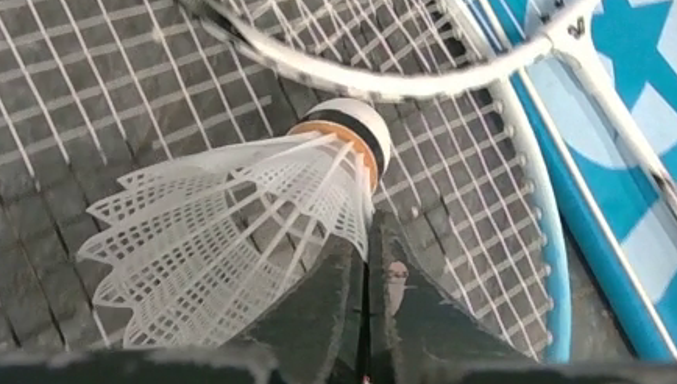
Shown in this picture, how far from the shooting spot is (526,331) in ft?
0.710

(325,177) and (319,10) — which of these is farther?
(319,10)

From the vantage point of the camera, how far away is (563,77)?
0.750 feet

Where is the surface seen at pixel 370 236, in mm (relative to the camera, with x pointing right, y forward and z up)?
(6, 124, -8)

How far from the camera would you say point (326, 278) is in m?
0.103

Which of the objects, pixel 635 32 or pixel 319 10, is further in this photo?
pixel 635 32

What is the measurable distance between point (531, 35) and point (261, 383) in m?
0.203

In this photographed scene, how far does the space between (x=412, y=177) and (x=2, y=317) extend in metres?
0.113

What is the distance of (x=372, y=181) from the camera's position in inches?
6.46

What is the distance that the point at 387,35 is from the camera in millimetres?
205

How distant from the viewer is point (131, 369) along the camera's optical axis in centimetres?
3.5

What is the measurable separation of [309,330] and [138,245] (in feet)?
0.297

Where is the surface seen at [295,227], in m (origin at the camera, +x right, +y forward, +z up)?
(-0.010, 0.158, -0.008)

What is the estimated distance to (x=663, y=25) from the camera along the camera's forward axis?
259 mm

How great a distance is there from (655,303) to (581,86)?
3.38 inches

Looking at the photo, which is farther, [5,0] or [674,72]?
[674,72]

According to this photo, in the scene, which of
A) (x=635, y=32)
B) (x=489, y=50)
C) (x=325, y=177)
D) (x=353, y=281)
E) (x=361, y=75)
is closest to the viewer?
(x=353, y=281)

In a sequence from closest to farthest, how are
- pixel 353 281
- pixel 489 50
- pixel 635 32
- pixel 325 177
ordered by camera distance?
1. pixel 353 281
2. pixel 325 177
3. pixel 489 50
4. pixel 635 32

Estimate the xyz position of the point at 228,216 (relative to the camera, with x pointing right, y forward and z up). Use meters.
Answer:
(-0.025, 0.160, -0.005)

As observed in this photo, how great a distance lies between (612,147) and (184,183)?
155 millimetres

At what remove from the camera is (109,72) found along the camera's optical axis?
171 millimetres

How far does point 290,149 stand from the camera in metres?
0.161

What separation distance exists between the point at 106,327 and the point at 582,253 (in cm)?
17.2
